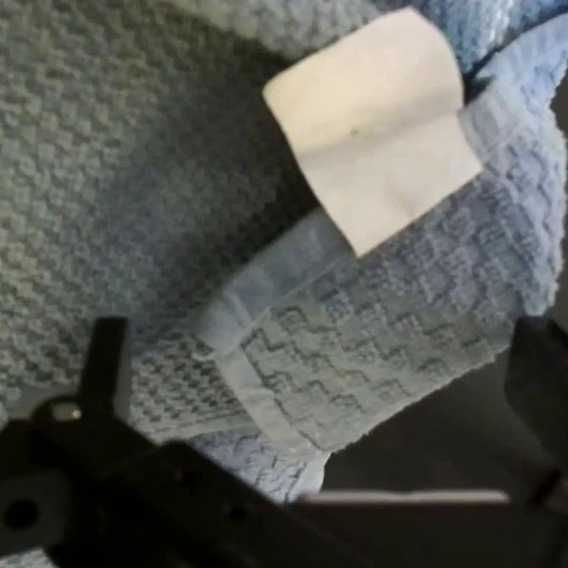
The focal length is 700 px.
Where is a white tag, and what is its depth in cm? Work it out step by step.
Pixel: (366, 102)
Endpoints: (303, 173), (461, 86)
Size in pixels = sqrt((461 - 303)**2 + (173 - 86)**2) = 180 px
Real size ~ 4.1 cm
Distance from the camera = focal length * real size / size in pixels = 700 * 4.1 / 180 = 15.9 cm
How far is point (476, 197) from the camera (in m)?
0.161
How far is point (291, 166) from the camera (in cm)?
16.9
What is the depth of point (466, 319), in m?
0.169
